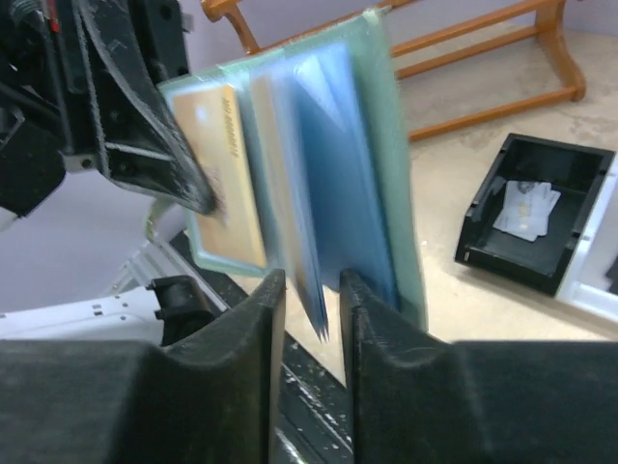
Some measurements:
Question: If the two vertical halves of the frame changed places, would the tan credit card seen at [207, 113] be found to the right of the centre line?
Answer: yes

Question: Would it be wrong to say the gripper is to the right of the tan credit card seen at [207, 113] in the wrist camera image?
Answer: no

